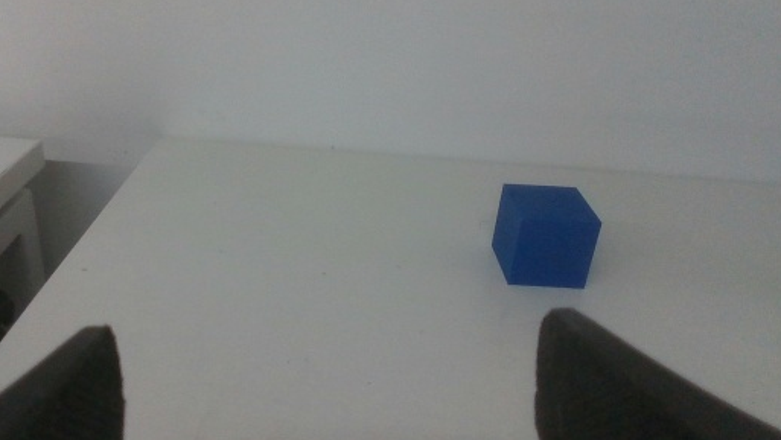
If the image centre were the origin and the x-axis pointed right, would the blue cube at (545, 236)'s x value be positive or negative? positive
In the camera image, if the gripper moves a little to the left, is it moving toward or away from the blue cube at (545, 236)? away from
